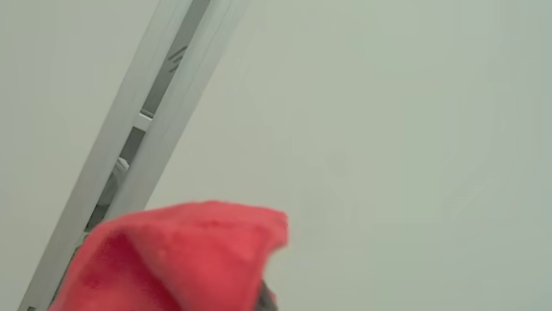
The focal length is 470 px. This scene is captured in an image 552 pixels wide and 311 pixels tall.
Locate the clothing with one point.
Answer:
(173, 263)

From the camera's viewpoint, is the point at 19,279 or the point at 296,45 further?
the point at 296,45

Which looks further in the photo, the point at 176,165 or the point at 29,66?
the point at 176,165

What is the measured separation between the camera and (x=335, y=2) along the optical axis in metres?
0.605

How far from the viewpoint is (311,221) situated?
2.209ft

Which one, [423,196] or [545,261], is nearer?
[423,196]

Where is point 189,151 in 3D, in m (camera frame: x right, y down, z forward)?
(-0.104, -0.005, 0.562)

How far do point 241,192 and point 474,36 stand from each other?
0.404 metres

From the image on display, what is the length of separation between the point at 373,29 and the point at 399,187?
23.6 cm

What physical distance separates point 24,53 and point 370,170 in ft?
1.562

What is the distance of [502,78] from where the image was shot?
778 mm

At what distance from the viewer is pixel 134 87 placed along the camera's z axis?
1.686 ft

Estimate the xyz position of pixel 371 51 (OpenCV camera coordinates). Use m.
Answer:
(0.120, -0.133, 0.649)

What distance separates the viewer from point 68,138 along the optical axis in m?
0.490

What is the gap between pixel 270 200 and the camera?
2.070 feet

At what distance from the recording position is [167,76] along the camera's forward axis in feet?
1.741

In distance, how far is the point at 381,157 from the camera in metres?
0.703

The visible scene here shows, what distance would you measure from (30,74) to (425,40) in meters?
0.510
